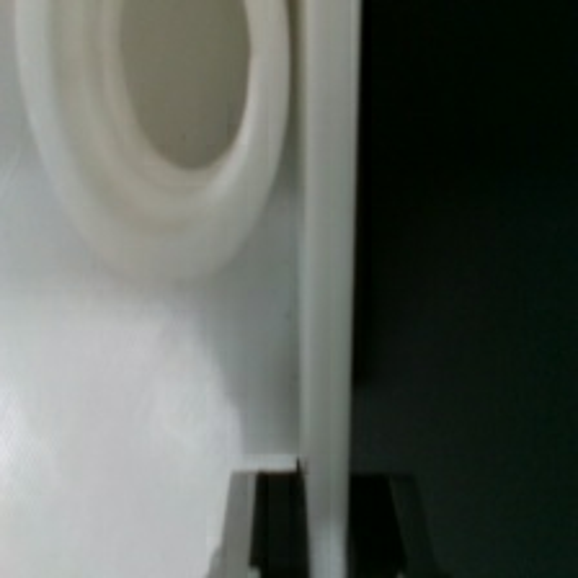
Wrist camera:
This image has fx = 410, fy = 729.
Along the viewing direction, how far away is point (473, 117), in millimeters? It's 100 millimeters away.
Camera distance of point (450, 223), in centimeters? Looks like 10.4 centimeters.
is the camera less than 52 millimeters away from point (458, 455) no
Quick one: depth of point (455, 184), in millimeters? Around 103 millimeters.
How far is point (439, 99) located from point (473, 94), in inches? Roughly 0.3 inches in a straight line.
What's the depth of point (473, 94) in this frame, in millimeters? It's about 99 millimeters away.
